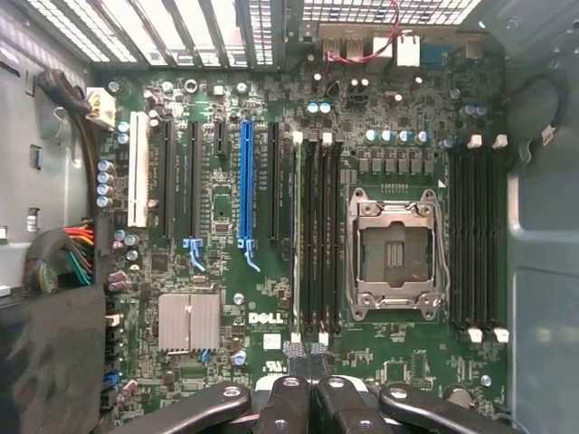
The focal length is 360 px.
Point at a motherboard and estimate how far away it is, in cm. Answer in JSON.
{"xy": [286, 210], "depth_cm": 27.8}
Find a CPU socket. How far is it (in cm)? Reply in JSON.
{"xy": [396, 270], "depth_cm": 27.6}
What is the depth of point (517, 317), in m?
0.269
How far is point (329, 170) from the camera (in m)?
0.277
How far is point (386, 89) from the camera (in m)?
0.283
